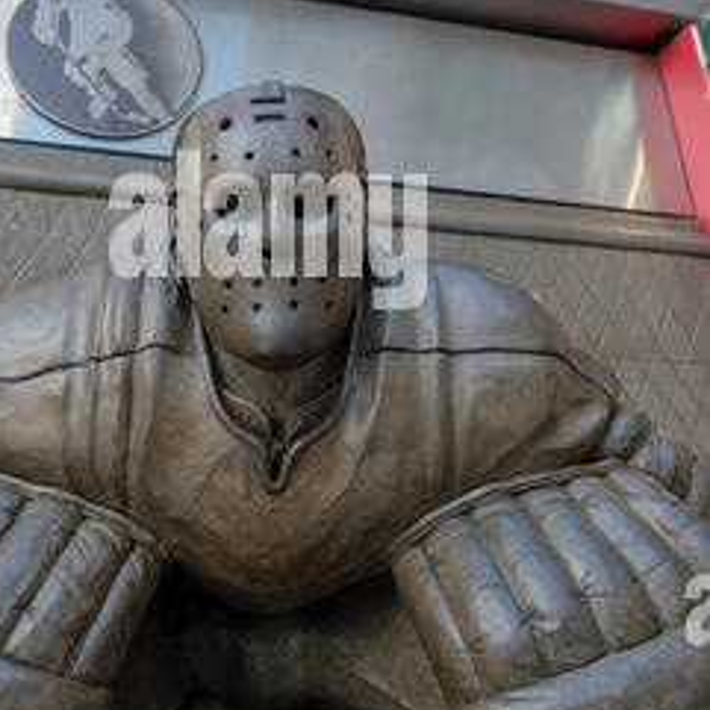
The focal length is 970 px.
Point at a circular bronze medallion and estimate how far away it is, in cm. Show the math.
Position in the image: (104, 54)
Edges: (10, 27), (198, 81)
Apparent size = sqrt((198 - 10)^2 + (81 - 27)^2) = 196 px
True size: about 44.0 cm
Distance = focal length * true size / apparent size = 970 * 44.0 / 196 = 217.8 cm
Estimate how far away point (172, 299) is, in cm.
110.6
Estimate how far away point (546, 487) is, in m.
1.10
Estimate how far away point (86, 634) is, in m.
0.98
